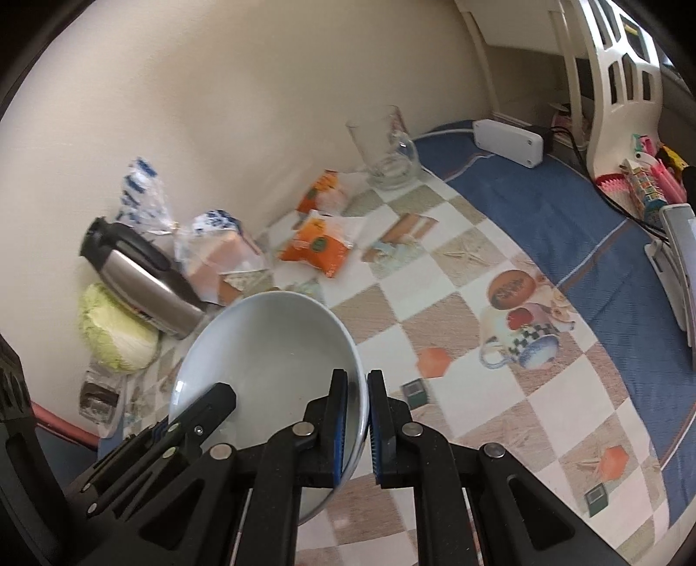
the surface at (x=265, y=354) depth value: 0.153 m
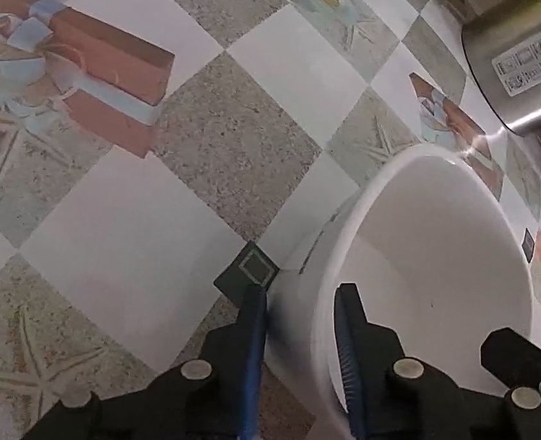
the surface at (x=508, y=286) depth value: 0.148 m
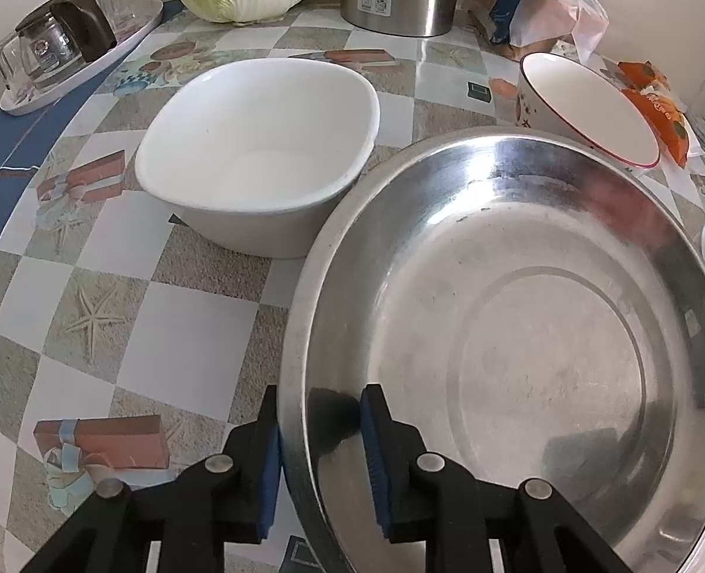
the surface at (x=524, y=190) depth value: 0.164 m
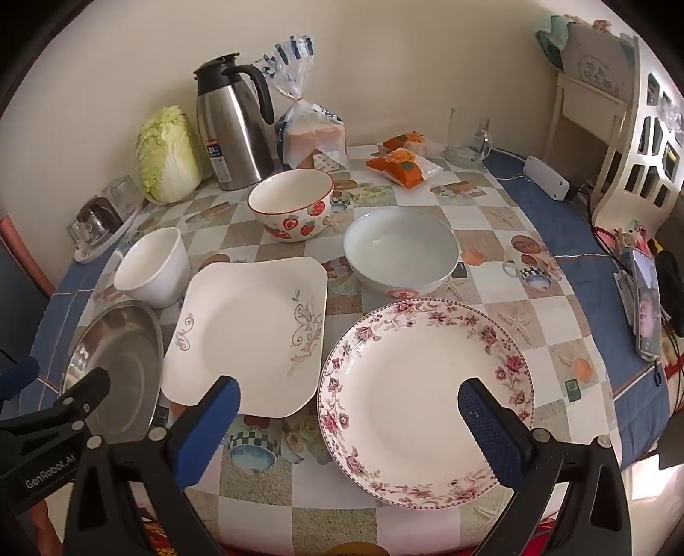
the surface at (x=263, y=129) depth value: 0.418 m
